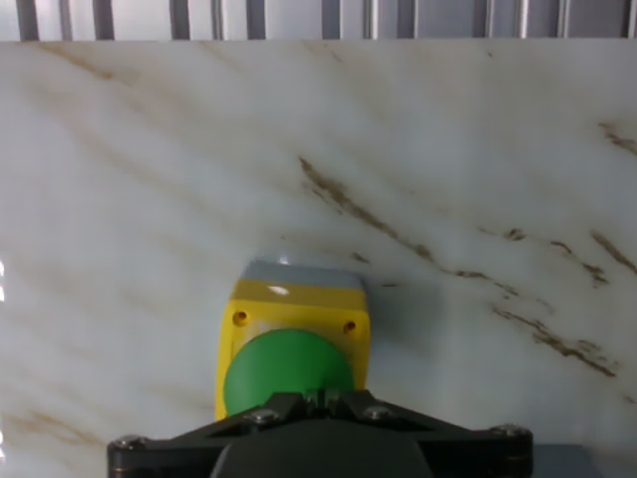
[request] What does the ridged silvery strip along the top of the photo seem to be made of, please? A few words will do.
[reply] Metal, by the look of it
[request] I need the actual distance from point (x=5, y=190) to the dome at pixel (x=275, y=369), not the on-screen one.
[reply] I'd say 7.6 inches.
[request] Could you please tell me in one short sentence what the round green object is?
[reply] It is a large green push button.
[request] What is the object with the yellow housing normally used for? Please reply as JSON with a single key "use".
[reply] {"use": "being pressed by hand to control or signal a machine or device"}
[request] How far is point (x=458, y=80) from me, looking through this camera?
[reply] 12.8 inches, roughly.
